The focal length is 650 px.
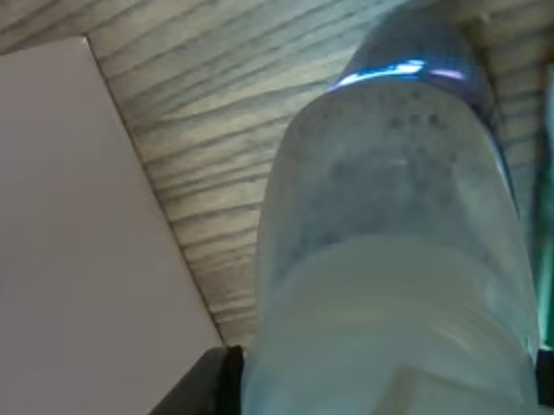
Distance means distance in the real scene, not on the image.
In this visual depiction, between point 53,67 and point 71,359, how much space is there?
0.086 meters

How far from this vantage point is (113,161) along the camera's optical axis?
0.222 meters

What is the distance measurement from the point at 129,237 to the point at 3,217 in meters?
0.049

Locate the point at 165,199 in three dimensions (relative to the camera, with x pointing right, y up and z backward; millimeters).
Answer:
(-38, 3, -239)

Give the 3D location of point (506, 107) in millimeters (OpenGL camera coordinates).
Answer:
(70, 31, -190)

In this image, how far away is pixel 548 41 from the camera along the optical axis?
0.180m

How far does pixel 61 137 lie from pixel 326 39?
0.084 meters

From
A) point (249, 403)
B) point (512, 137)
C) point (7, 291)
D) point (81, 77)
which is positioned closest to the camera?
point (249, 403)

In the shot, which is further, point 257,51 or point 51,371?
point 257,51

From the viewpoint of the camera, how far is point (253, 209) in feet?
0.755

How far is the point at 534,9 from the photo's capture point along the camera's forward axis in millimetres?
177

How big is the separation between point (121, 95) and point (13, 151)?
0.051 metres

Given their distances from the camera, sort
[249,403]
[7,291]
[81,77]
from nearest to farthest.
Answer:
[249,403] < [7,291] < [81,77]

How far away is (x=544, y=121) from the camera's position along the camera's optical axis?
0.189 m

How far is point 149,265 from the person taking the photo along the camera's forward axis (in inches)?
8.90

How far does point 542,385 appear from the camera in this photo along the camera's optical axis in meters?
0.081

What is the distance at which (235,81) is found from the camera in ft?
0.701

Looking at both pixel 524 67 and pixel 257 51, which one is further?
pixel 257 51

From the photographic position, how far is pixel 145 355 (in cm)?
21.2

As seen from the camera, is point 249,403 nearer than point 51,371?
Yes

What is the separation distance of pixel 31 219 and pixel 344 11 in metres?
0.105

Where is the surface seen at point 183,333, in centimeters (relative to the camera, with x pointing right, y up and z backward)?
(-3.0, -4.3, -23.5)
